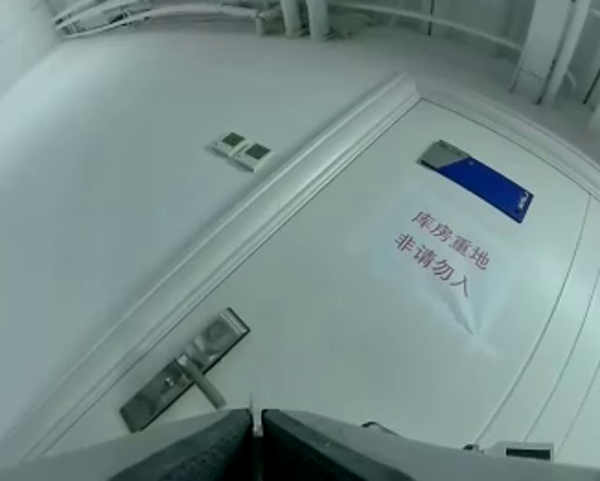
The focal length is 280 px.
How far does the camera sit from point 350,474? About 5.7 cm.
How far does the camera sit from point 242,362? About 49.1 cm.
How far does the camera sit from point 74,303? About 59.1 cm.
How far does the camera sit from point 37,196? About 90.3 cm.
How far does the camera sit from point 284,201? About 66.9 cm.
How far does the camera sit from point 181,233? About 66.6 cm.
